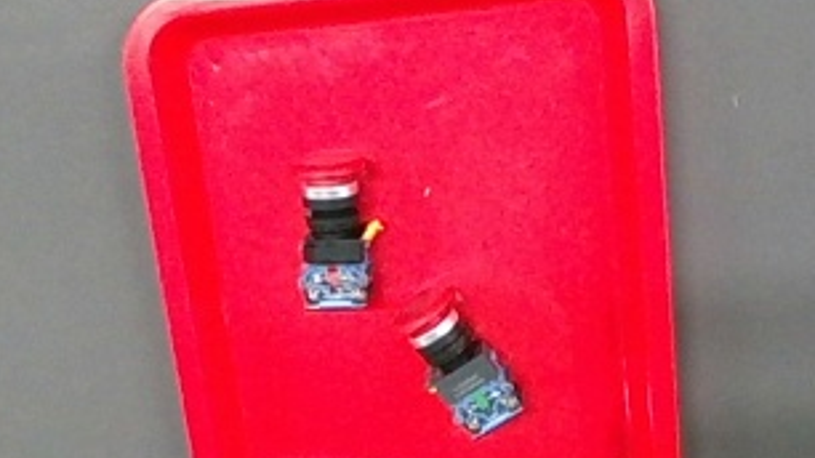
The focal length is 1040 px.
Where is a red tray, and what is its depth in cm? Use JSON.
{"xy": [494, 86], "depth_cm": 53.8}
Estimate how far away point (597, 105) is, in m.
0.54
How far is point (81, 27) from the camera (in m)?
0.55
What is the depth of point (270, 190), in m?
0.56
